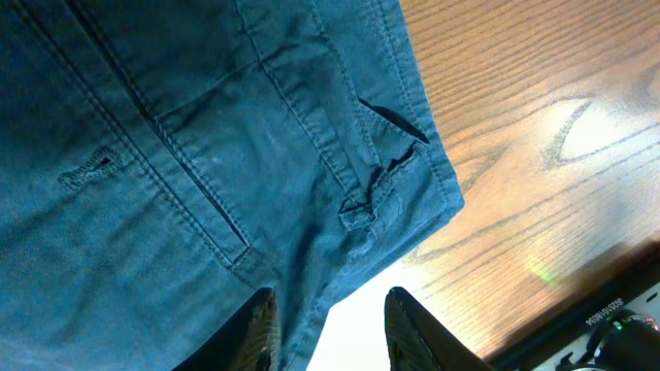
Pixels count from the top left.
- I need to know which is nearer the camera, the surface at (326,170) or the surface at (462,201). Tell me briefly.
- the surface at (326,170)
- camera to the surface at (638,232) distance pls
In centimeters, please. Tell me briefly.
- Roughly 34.1 centimeters from the viewpoint.
- Could you work out the distance between the surface at (477,170) and the surface at (337,89), in centimeters? Tell me briefly.
- Roughly 12.4 centimeters in a straight line.
- Estimate the true distance between the surface at (413,34) and the surface at (462,201). In centimeters, please. Tell me briefly.
- Looks like 12.1 centimeters.
- For the log: distance between the surface at (638,232) and the surface at (326,170), in centimeters? Tell me briefly.
- About 35.2 centimeters.
